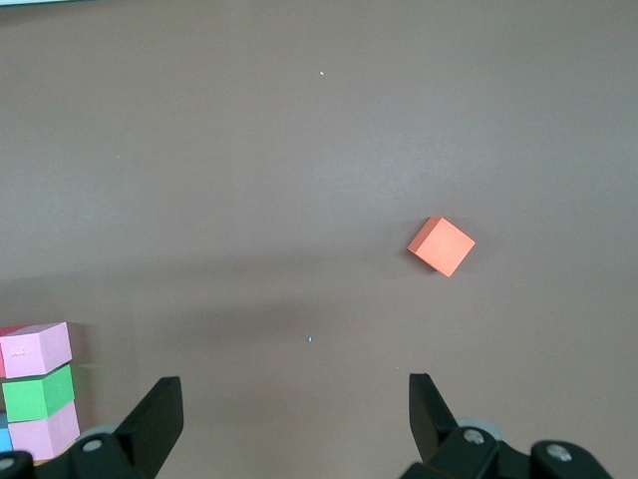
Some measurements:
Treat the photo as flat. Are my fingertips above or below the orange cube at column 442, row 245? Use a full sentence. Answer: The fingertips appear below the orange cube at column 442, row 245 in the photo.
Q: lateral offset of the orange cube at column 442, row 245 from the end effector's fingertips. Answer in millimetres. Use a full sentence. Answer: To line the gripper up with the orange cube at column 442, row 245, it needs to move 181mm right.
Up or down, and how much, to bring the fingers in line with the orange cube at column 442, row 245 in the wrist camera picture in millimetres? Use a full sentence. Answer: The gripper-frame vertical offset from the gripper line to the orange cube at column 442, row 245 comes out to 10mm up.
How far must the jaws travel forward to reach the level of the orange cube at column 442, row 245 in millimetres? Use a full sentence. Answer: Along the gripper's pointing direction, the orange cube at column 442, row 245 lies ahead of the fingertips by 371mm.
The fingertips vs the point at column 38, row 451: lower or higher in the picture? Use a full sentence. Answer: In the picture, the fingertips appear higher than the point at column 38, row 451.
